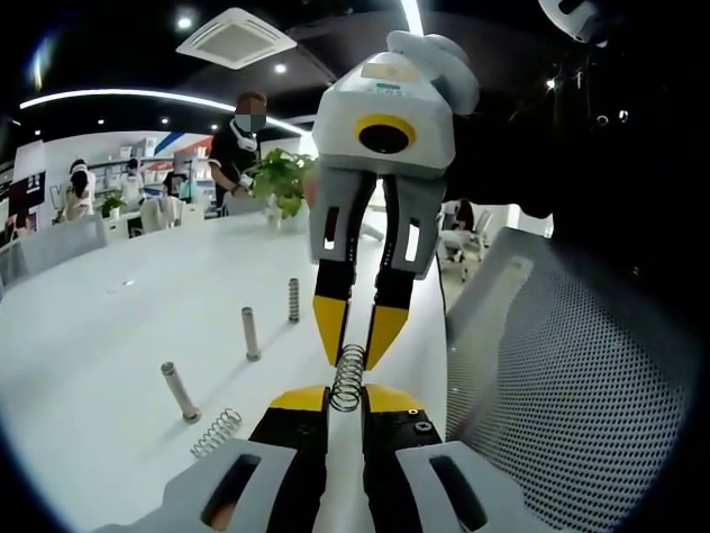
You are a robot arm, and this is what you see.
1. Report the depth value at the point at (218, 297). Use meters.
0.341 m.
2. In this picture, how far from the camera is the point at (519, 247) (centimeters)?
25.7 cm.
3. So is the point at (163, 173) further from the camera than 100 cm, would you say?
Yes.
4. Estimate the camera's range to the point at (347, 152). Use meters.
0.118 m.
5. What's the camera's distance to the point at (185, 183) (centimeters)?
300.1 cm.
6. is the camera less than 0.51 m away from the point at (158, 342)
Yes.
